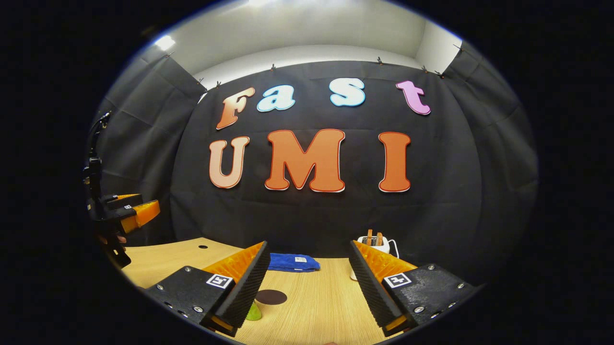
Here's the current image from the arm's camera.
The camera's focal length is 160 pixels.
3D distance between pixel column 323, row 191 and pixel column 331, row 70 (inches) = 35.2
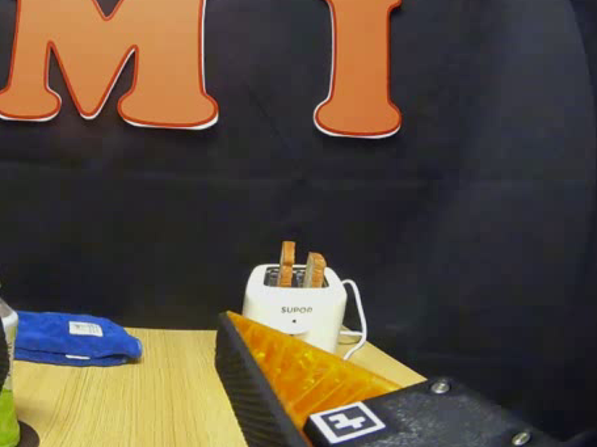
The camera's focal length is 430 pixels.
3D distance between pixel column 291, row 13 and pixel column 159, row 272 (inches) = 20.4
